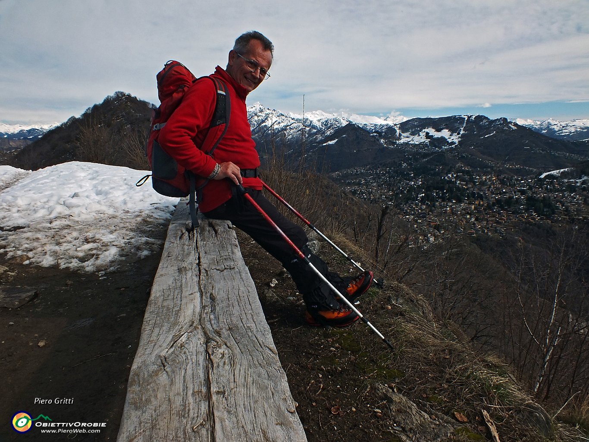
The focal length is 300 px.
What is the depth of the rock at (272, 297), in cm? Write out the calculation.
Edge pixels: (265, 289), (280, 304)
Physical size ~ 25.9 cm
Apparent size = sqrt((280 - 265)**2 + (304 - 289)**2) = 21 px
Depth = focal length * physical size / apparent size = 300 * 25.9 / 21 = 370.0 cm
